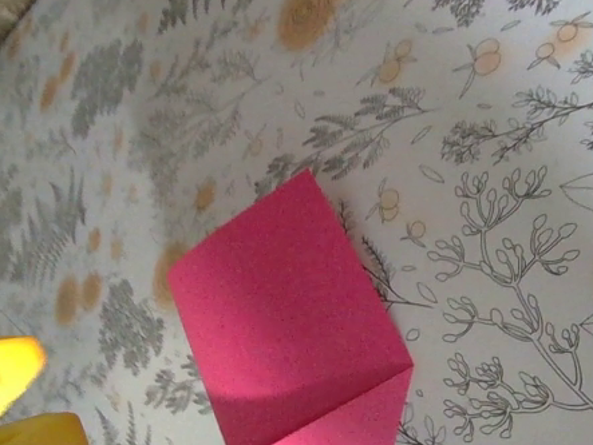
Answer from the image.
(1) Checking: how far is the spot at pixel (412, 150) from my camera right now?
Solution: ~21.6 cm
(2) Checking: how far is the spot at pixel (347, 365) from my camera right now?
Solution: ~20.6 cm
(3) Checking: how far is the paper at (291, 320) from my camera right now?
Solution: ~22.1 cm
